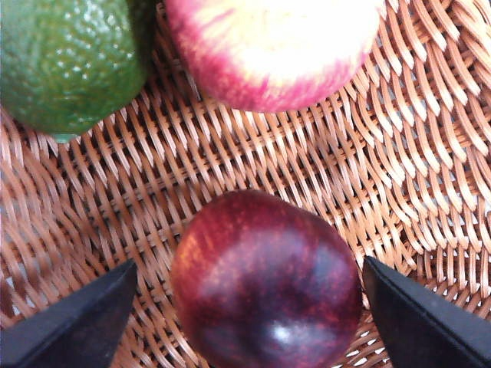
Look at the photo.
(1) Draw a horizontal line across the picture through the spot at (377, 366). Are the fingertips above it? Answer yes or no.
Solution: Yes
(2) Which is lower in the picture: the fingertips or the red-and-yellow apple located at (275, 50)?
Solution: The fingertips
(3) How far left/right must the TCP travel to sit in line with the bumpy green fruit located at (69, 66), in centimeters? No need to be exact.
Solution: 6 cm to the left
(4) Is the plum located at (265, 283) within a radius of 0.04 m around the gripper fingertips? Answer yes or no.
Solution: Yes
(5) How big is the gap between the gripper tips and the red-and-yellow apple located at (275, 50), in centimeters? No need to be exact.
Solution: Around 7 cm
